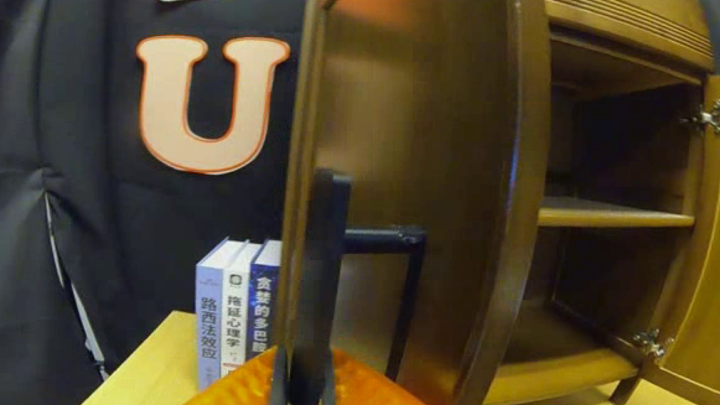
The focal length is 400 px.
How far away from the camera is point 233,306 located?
45.9cm

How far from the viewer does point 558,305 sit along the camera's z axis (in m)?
0.748

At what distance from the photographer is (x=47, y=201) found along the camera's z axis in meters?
0.656

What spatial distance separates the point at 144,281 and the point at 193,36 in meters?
0.633

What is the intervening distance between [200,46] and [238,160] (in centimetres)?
26.4

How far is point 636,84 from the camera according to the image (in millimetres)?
490

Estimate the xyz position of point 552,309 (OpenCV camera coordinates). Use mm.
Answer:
(411, 265, 751)

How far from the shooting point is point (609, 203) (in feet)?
1.879

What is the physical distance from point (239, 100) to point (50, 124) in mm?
425

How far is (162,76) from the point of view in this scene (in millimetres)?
666

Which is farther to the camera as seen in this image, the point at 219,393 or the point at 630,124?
the point at 630,124

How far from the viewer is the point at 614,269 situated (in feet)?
1.949

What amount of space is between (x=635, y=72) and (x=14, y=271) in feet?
3.775

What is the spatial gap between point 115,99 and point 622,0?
0.905 metres

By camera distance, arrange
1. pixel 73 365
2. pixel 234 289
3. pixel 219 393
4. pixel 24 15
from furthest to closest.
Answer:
pixel 73 365 → pixel 24 15 → pixel 234 289 → pixel 219 393

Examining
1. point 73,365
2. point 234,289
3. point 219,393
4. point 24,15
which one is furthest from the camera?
point 73,365

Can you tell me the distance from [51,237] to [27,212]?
9.2 cm

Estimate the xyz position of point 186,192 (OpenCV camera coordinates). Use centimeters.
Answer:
(-34.8, -1.7, 74.5)

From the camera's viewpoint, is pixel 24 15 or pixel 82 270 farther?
pixel 82 270

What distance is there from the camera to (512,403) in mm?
431

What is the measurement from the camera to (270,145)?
2.333 feet

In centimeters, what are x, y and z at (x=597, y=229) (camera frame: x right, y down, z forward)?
(45.2, 7.1, 65.7)

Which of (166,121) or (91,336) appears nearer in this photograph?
(166,121)
